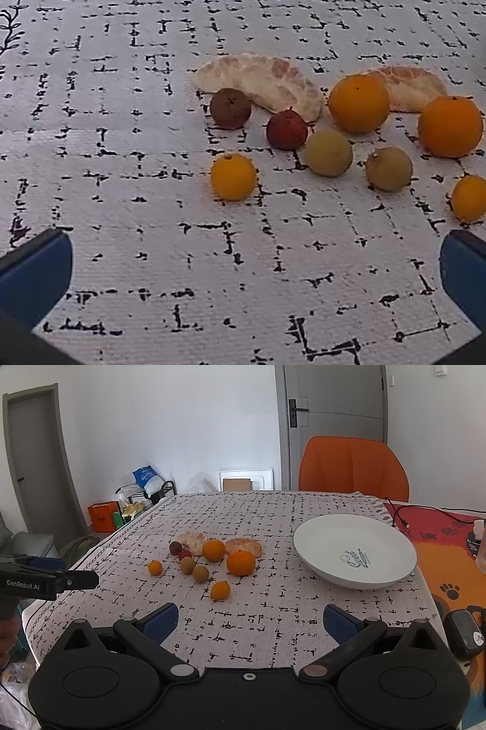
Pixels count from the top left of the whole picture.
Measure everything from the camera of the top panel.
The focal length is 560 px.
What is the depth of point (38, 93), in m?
0.354
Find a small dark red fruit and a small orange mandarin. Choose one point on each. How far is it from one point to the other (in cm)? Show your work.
Small dark red fruit: pixel (286, 130), depth ~ 32.9 cm
Small orange mandarin: pixel (234, 177), depth ~ 29.1 cm
Offset in the image plane ~ 3.7 cm
Depth offset = 32.9 - 29.1 = 3.8 cm
Distance = sqrt(offset in the image plane**2 + depth offset**2) = sqrt(3.7**2 + 3.8**2) = 5.3 cm
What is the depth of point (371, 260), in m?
0.268
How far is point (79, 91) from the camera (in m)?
0.360
